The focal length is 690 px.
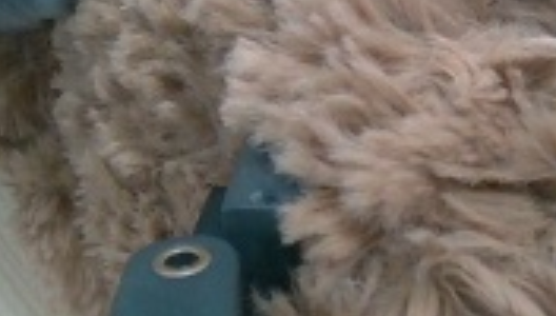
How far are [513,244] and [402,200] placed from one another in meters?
0.012

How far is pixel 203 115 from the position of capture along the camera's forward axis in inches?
3.58

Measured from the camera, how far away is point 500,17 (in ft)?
0.250

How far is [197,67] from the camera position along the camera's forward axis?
0.091m

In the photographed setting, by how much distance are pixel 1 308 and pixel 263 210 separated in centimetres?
14.9

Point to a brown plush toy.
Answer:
(453, 48)

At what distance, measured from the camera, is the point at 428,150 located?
0.068m

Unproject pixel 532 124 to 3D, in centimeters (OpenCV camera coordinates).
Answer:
(2.6, -0.3, 6.8)

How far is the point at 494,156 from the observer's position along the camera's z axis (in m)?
0.068

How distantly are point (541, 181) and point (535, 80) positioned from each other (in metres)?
0.011

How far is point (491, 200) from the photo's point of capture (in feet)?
0.222

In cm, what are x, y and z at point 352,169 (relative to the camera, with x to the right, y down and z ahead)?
(0.8, 0.1, 7.0)

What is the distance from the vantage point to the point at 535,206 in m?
0.068

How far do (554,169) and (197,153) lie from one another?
46mm

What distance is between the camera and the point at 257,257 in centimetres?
7.4
